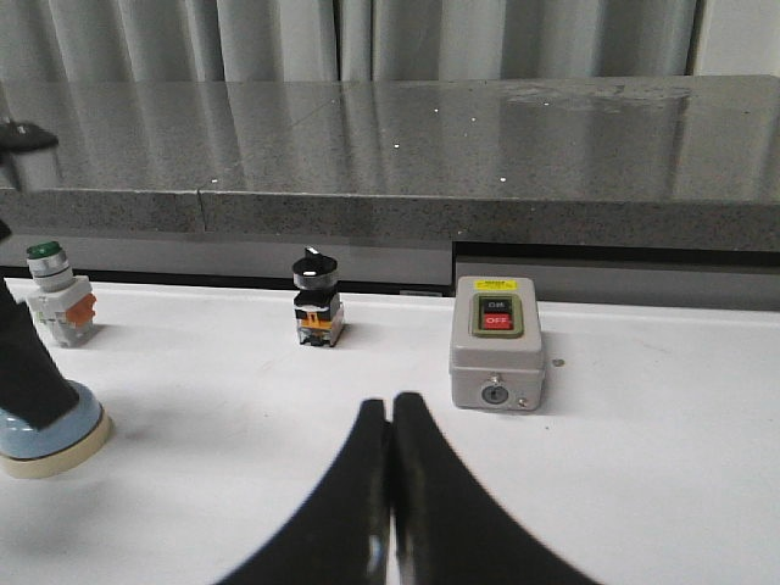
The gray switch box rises 0.053 meters from the table.
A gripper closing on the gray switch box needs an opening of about 0.056 meters.
